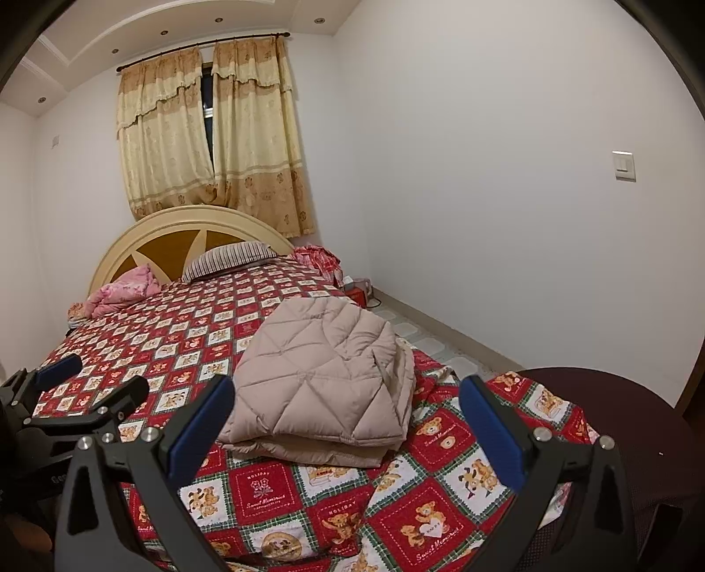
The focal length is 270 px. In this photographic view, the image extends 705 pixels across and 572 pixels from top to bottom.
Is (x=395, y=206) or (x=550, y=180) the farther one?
(x=395, y=206)

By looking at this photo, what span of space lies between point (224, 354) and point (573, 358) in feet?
4.263

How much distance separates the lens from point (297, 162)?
5.914 ft

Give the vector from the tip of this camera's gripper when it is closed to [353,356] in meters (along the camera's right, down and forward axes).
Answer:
(0.011, 0.047, 0.257)

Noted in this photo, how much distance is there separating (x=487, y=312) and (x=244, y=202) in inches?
69.41

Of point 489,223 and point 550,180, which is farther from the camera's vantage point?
point 489,223

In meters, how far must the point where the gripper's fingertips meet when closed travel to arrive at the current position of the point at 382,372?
0.231

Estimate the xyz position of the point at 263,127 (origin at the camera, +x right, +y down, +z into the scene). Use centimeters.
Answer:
(-61.2, -128.5, 165.0)

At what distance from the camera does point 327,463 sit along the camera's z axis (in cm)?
30.9

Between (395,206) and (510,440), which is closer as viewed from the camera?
(510,440)

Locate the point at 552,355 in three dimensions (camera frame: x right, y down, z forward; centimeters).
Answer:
(92.5, 25.3, 91.6)

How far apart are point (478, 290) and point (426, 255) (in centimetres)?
43.9

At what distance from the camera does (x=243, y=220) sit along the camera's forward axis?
179.2 centimetres

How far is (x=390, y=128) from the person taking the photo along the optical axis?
1.467 m

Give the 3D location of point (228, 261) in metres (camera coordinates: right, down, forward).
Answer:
(-0.712, -0.230, 1.521)

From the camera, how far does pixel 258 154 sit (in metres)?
1.704

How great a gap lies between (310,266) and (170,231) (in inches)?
42.06

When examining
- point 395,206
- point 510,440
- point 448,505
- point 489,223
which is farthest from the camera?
point 395,206

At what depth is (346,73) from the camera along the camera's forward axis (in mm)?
1602

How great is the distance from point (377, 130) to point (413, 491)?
76.08 inches

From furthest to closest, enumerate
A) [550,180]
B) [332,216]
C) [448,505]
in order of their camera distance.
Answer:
[332,216] > [550,180] > [448,505]

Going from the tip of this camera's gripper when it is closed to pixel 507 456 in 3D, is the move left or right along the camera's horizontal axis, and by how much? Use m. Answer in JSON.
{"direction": "right", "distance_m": 0.055}

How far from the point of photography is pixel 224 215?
1731 millimetres

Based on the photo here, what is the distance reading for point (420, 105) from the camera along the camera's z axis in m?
1.165

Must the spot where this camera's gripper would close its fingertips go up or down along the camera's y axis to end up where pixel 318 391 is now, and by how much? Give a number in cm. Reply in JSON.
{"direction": "down", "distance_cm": 7.9}

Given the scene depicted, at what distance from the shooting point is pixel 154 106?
48.19 inches

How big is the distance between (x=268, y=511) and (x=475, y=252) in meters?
1.333
